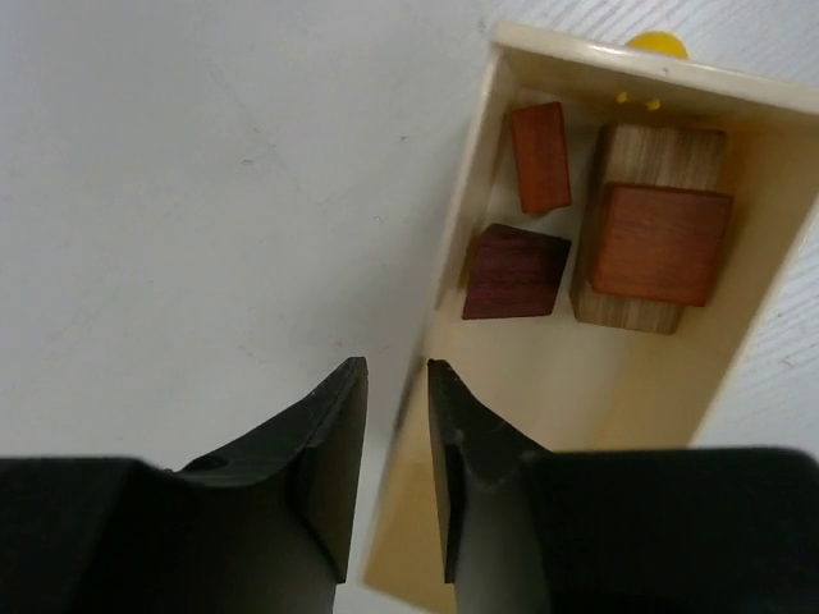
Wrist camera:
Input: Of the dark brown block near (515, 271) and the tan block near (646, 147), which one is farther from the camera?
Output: dark brown block
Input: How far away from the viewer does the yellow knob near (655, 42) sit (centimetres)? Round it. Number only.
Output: 15
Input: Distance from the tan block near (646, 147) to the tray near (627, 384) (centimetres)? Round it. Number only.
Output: 9
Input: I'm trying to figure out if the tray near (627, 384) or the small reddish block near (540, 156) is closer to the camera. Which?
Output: small reddish block
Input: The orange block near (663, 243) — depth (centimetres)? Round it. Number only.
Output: 13
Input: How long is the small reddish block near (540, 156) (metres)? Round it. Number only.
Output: 0.03
